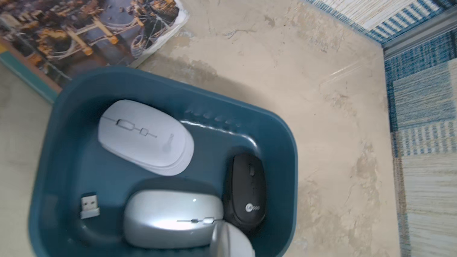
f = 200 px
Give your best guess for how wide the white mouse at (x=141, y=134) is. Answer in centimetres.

5.7 centimetres

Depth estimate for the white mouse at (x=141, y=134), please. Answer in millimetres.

201 millimetres

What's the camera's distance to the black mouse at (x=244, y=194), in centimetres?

25.5 centimetres

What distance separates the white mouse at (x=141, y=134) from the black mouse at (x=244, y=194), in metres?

0.135 metres

